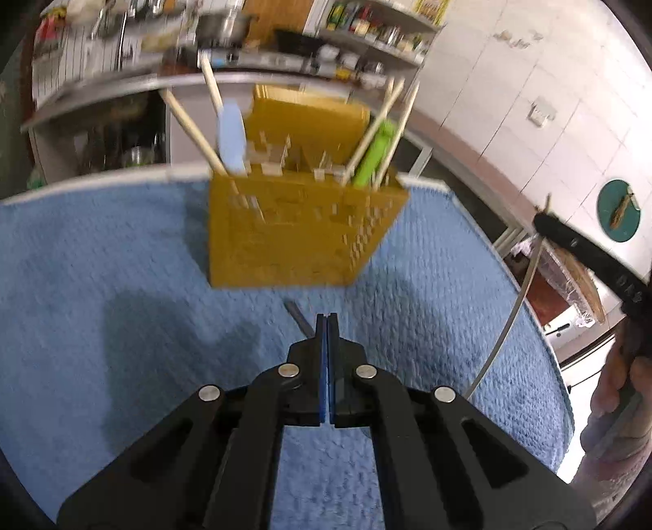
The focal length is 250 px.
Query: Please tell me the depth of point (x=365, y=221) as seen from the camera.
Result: 20.3cm.
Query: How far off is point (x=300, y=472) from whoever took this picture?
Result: 14.5cm.
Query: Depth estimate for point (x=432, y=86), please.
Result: 124.7cm.
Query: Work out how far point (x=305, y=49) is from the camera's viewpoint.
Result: 92.2cm.
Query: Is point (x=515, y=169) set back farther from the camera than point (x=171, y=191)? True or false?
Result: True.
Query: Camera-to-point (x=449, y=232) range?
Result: 44.8cm.
